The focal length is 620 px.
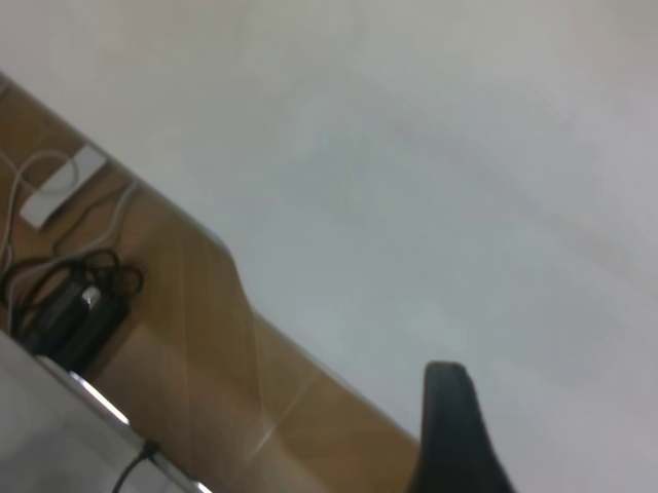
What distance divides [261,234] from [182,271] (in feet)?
3.48

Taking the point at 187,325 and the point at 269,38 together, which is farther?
the point at 187,325

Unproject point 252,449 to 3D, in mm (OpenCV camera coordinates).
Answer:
(-149, 416, 1321)

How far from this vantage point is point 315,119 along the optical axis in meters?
0.48

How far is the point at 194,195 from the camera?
0.46 m

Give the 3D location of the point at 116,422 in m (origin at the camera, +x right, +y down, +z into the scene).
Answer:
(-0.245, 0.203, 0.747)

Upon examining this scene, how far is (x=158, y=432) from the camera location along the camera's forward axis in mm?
1336

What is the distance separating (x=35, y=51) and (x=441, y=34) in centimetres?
32.6

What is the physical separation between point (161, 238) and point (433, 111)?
111.8cm

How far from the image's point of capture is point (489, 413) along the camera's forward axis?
16.08 inches

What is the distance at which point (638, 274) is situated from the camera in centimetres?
44.4

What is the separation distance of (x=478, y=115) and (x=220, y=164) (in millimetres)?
203

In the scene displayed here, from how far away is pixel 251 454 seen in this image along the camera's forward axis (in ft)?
4.32

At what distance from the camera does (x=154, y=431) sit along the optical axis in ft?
4.38

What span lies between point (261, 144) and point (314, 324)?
0.480 feet

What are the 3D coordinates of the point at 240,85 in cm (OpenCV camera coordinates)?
(-6.6, -13.1, 49.4)

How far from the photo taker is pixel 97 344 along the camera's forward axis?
55.28 inches

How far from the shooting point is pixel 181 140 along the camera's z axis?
0.48 m

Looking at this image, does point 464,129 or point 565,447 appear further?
point 464,129

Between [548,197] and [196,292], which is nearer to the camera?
[548,197]

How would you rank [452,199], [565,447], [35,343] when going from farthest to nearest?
1. [35,343]
2. [452,199]
3. [565,447]

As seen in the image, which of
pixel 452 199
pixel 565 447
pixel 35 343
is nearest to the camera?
pixel 565 447

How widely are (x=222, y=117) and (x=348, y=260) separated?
0.495 feet
